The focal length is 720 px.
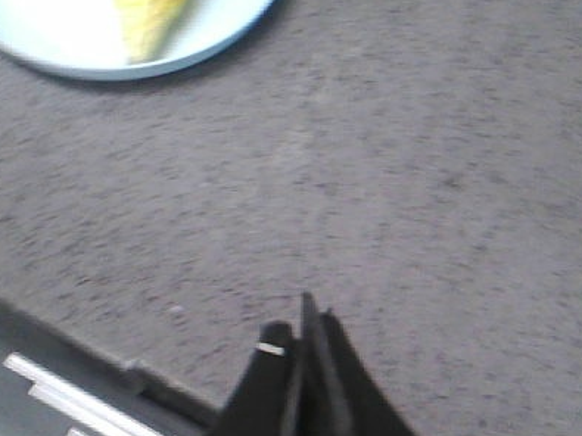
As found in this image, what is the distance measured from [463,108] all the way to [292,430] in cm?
31.6

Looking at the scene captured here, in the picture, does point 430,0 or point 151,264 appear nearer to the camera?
point 151,264

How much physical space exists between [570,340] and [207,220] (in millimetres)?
168

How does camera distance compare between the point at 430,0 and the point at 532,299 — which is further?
the point at 430,0

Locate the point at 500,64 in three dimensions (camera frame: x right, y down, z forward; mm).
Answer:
(114, -84, 392)

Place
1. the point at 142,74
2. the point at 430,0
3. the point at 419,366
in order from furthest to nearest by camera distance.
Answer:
the point at 430,0 → the point at 142,74 → the point at 419,366

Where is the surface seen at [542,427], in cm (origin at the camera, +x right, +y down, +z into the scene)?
(10.2, 8.4, 30.0)

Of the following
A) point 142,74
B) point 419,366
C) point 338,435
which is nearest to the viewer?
point 338,435

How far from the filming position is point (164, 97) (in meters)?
0.36

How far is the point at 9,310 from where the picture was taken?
12.64 inches

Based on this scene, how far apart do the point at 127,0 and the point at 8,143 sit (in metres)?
0.09

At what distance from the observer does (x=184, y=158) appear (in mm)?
348

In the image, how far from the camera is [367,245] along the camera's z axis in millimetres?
333

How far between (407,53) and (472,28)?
4.4 cm

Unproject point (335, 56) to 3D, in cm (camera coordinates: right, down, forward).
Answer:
(2.4, -8.7, 38.5)

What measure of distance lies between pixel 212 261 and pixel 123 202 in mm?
51

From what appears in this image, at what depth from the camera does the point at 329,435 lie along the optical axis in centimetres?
8.3

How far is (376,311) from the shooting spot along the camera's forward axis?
318 millimetres

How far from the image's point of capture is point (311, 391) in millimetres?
92

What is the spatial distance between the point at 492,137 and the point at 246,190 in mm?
129

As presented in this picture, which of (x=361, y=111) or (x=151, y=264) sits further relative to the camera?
(x=361, y=111)

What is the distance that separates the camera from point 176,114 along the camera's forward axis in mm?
360

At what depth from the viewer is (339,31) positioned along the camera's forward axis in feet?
1.29
